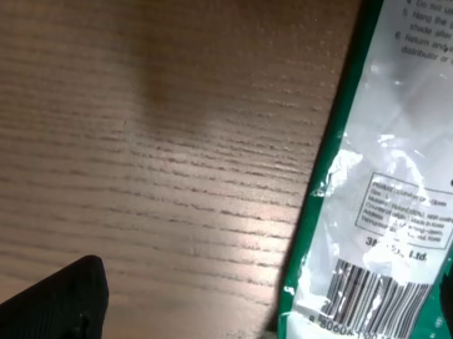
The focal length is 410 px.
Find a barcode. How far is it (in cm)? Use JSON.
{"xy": [373, 304], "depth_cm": 15.1}
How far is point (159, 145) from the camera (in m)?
0.141
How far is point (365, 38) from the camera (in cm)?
12.3
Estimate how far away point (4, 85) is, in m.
0.133
